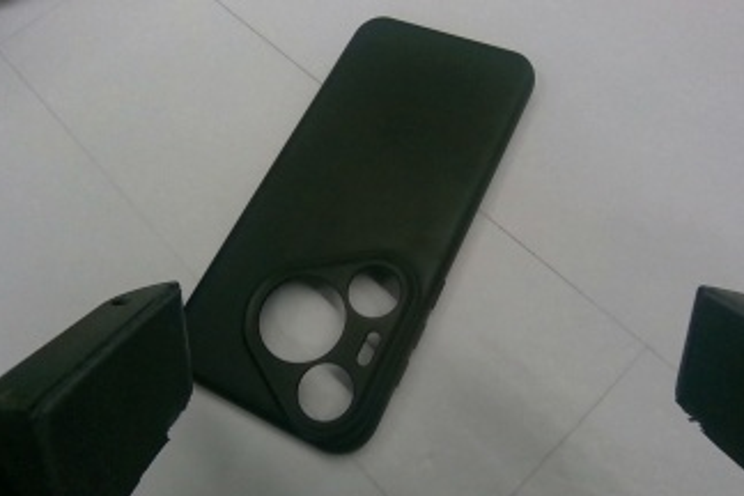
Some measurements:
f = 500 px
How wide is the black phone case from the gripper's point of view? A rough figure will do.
0.08 m
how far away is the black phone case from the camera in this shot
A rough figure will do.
0.18 m
